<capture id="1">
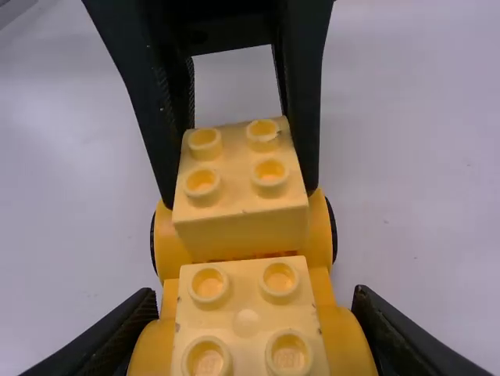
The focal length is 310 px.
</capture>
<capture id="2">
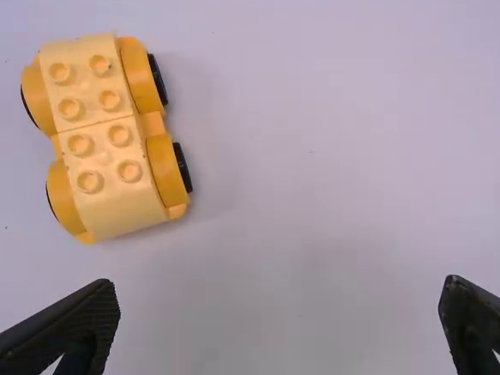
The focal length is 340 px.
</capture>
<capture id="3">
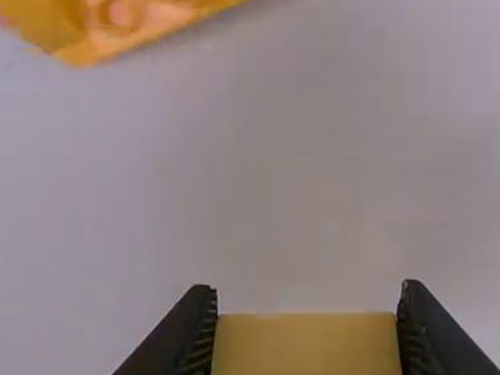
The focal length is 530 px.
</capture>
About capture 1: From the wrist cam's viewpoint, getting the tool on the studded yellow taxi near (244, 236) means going up.
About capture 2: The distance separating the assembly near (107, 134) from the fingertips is 4 inches.
